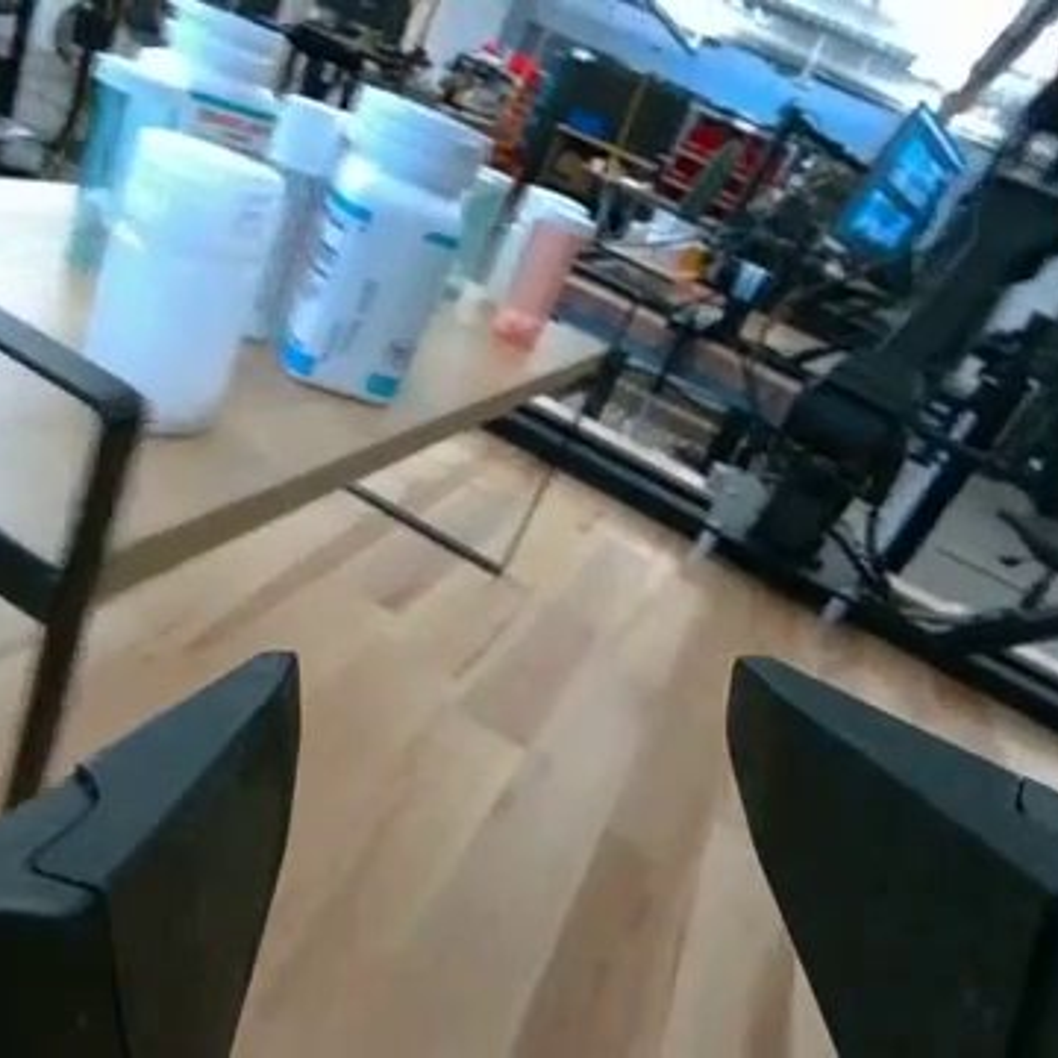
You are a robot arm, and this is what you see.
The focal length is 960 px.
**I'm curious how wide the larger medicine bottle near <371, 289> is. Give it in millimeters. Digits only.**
37

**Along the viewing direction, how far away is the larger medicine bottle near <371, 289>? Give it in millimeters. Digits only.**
272

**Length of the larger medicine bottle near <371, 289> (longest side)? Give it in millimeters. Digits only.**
83

